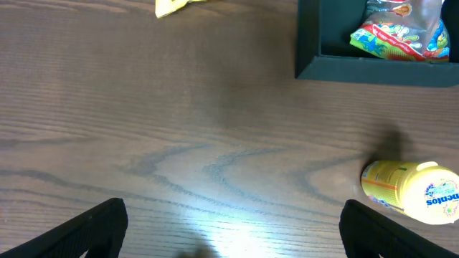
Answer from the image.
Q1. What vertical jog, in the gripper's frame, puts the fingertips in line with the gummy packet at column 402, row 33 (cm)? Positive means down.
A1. -5.5

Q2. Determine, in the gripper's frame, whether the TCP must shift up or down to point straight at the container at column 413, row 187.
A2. down

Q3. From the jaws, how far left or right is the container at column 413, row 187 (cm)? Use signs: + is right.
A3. 16.9

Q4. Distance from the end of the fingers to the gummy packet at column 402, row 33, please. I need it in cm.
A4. 30.3

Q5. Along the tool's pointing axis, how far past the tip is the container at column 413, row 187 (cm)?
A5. 9.8

